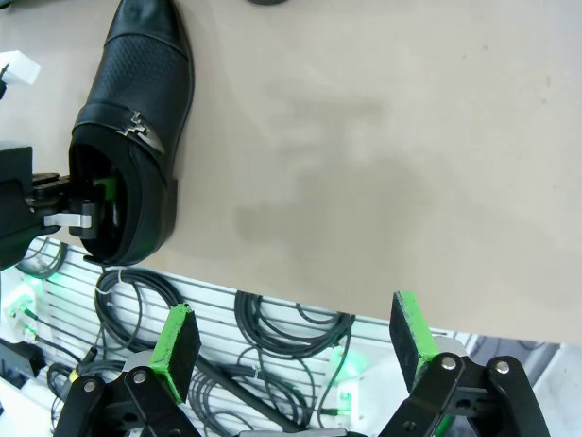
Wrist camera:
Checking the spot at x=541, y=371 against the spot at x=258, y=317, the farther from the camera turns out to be the spot at x=541, y=371.
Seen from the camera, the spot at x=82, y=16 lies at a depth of 292mm.
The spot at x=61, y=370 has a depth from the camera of 632mm.
